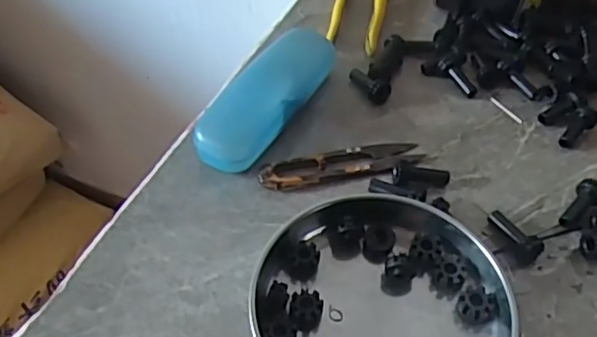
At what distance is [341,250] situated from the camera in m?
0.379

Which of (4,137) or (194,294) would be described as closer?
(194,294)

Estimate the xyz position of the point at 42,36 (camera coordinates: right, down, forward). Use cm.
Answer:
(-46.8, -24.1, 108.4)

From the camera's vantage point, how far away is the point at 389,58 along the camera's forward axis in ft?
1.642

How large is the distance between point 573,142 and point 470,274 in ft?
0.519

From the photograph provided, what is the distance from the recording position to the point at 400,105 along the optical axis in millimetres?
472

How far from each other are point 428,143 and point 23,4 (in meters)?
0.893

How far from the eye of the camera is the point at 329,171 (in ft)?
1.357

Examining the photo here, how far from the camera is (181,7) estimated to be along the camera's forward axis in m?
0.891

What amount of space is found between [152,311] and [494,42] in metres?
0.368

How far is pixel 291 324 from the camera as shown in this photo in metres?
0.325

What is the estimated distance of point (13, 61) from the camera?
43.27 inches

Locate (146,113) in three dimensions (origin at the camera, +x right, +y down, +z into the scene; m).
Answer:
(-0.308, -0.111, 1.201)

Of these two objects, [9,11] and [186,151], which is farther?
[9,11]

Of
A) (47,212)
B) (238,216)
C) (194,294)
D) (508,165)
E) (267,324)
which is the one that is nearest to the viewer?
(267,324)

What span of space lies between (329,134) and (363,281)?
4.89 inches

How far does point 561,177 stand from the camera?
1.385 feet

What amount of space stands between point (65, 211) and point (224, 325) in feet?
3.483

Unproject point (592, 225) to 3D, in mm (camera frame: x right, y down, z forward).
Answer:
(191, 37, 386)

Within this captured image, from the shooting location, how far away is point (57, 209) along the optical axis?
1.272m

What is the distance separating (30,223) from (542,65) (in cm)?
104.4

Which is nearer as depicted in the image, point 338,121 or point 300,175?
point 300,175

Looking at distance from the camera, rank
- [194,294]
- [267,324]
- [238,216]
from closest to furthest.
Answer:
1. [267,324]
2. [194,294]
3. [238,216]
